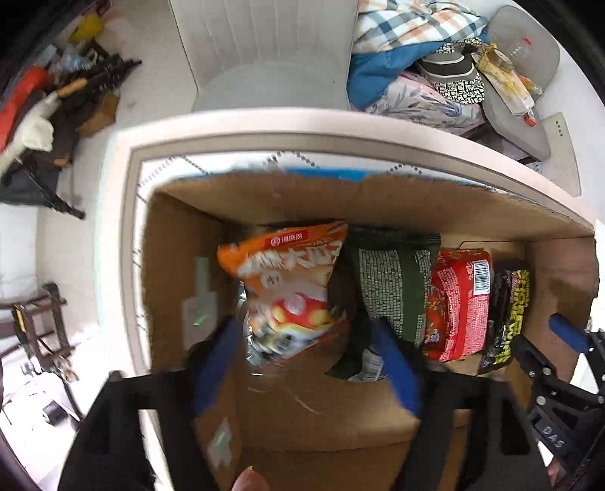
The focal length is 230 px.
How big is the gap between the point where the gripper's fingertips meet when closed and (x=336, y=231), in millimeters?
54

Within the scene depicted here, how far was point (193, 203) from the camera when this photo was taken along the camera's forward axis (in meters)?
0.110

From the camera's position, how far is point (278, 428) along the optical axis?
192 mm

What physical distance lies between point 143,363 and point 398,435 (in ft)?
1.007

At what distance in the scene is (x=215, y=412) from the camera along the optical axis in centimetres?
14.1

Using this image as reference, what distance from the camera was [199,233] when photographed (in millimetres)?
132

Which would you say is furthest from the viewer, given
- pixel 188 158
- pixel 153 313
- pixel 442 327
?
pixel 188 158

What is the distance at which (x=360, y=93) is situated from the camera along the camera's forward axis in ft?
1.872

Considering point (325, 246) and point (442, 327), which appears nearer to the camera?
point (325, 246)

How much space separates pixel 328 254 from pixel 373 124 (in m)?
0.139

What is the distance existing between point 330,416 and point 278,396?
0.187ft

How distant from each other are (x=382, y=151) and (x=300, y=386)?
226mm

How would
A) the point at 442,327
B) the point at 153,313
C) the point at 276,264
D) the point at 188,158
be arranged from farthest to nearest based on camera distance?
the point at 188,158 → the point at 442,327 → the point at 276,264 → the point at 153,313

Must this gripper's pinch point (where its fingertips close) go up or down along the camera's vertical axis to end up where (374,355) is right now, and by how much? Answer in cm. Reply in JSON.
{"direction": "down", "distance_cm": 2.9}

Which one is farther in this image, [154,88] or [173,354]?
[154,88]

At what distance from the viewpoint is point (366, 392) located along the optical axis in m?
0.190

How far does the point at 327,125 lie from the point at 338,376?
208 mm

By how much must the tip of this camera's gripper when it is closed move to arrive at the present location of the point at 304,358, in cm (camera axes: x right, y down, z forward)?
(-0.1, 5.3, 5.7)

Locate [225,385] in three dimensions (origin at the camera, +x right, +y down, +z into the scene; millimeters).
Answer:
(-69, 111, 171)

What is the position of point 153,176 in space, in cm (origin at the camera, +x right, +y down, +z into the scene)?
(-15.4, -8.3, 18.8)

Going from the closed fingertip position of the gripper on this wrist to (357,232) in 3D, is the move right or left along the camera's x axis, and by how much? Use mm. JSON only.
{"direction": "right", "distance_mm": 35}

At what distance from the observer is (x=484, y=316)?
157 millimetres

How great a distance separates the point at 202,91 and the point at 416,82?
0.660m

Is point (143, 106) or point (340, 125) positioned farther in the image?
point (143, 106)

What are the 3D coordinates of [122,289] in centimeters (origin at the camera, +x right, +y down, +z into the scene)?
(-20.2, 3.6, 19.6)

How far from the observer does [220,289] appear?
16.4cm

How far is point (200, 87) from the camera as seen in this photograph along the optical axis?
0.460 metres
